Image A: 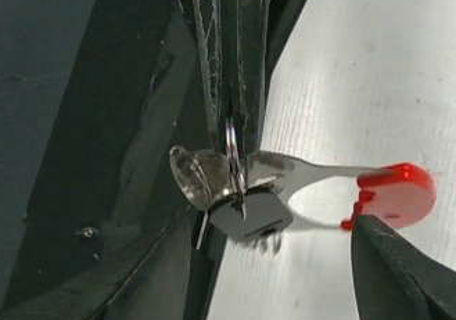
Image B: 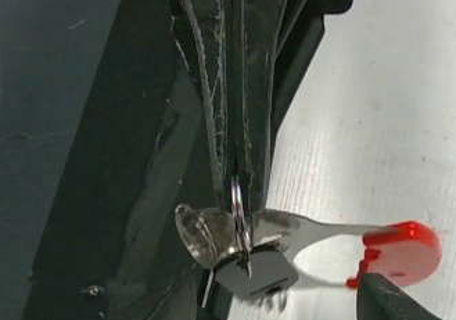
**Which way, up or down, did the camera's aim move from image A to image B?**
up

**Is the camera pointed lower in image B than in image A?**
no

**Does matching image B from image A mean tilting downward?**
no

